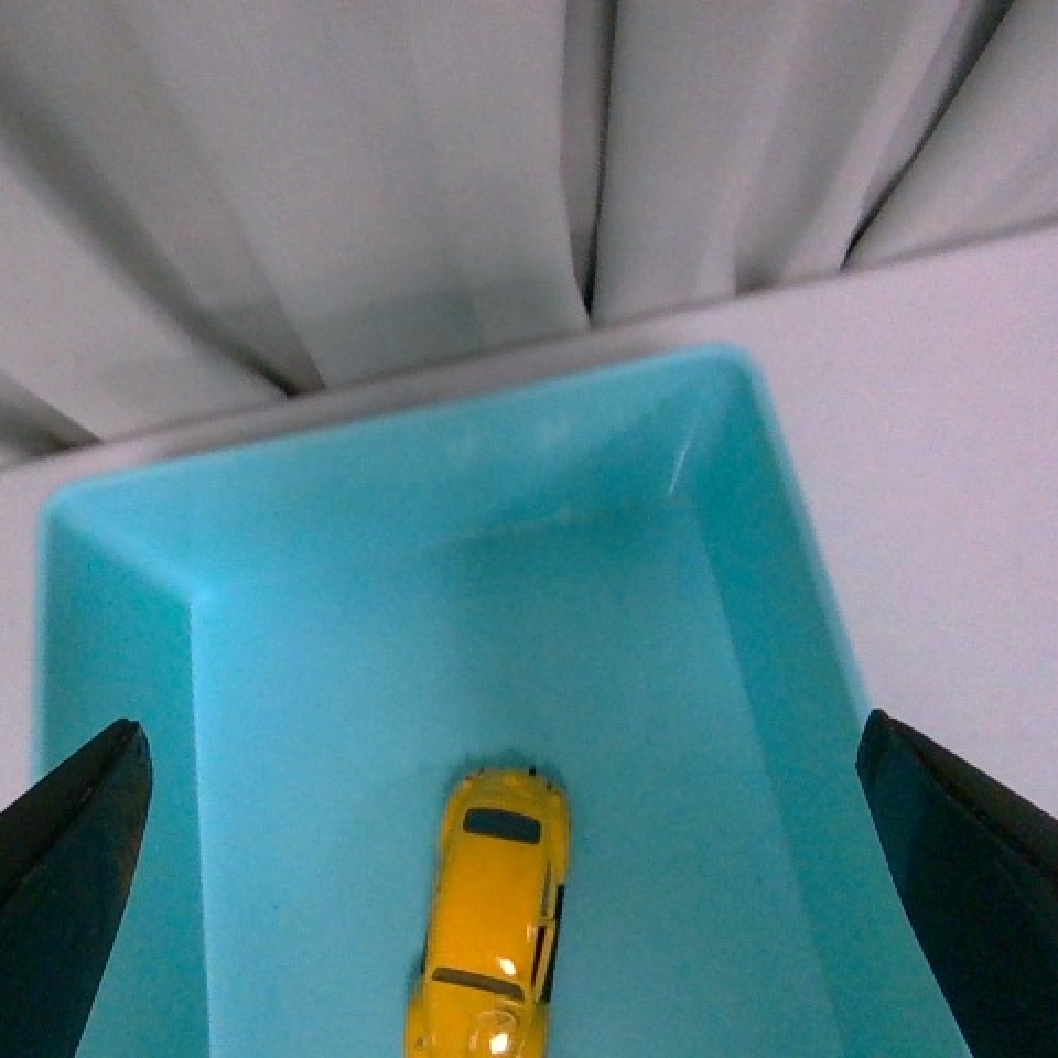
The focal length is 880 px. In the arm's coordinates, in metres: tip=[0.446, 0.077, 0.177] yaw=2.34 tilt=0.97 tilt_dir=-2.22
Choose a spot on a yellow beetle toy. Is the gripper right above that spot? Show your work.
Yellow beetle toy: pixel (499, 909)
Spot straight below the gripper: (555, 871)
Offset right in the picture ≈ -0.018 m
Offset up in the picture ≈ -0.013 m
Picture right, in the arm's axes = (cos(yaw), sin(yaw)) = (cos(2.34), sin(2.34)) = (-0.696, 0.718)
Picture up, in the arm's axes = (-sin(yaw), cos(yaw)) = (-0.718, -0.696)
Move = offset right * picture right + offset up * picture up = -0.018 * (-0.696, 0.718) + (-0.013) * (-0.718, -0.696) = (0.022, -0.004) m
New position = tip + move = (0.446, 0.077) + (0.022, -0.004) = (0.468, 0.073) m
Distance to move = sqrt(0.022^2 + (-0.004)^2) = 0.022 m
Lined up (within 0.02 m)? 0.022 >= 0.02, so no
